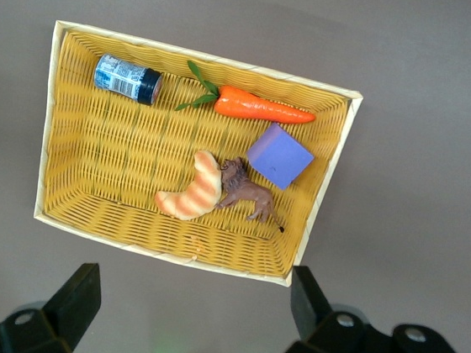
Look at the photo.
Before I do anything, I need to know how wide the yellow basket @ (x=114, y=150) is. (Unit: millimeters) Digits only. 380
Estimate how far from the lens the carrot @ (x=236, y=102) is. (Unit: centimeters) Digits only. 43.5
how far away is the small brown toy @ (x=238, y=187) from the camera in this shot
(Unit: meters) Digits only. 0.471
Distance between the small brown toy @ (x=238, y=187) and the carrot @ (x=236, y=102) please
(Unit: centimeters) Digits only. 12.1
